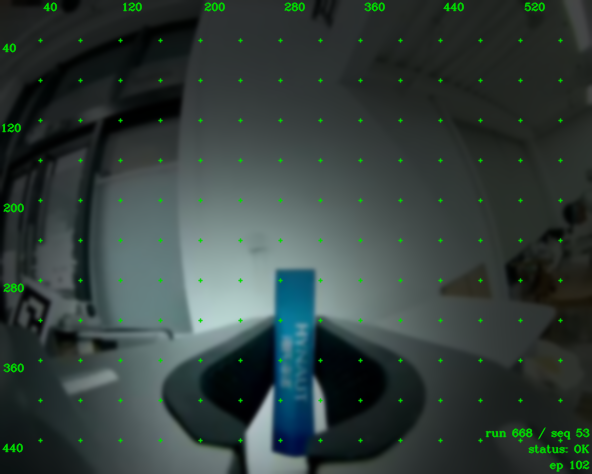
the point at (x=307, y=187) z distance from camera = 105 centimeters
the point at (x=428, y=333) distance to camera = 55 centimeters
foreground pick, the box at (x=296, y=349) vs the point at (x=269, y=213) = the box at (x=296, y=349)
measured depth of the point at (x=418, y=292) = 107 centimeters
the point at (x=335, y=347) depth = 9 centimeters
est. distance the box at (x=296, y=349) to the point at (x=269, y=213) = 91 centimeters
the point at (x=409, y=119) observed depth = 138 centimeters
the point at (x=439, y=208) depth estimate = 124 centimeters
